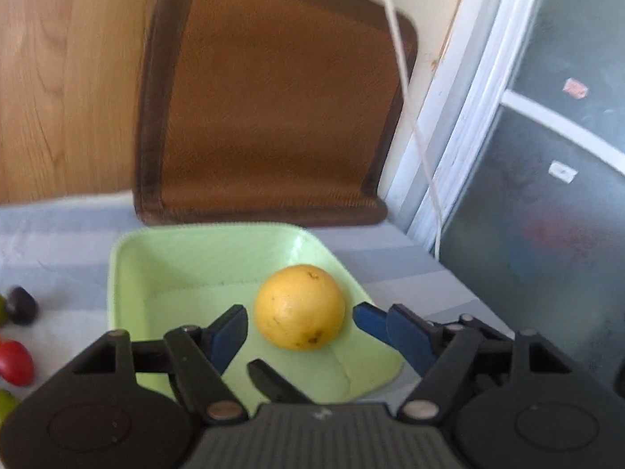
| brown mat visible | yes |
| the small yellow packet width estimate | not in frame |
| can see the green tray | yes |
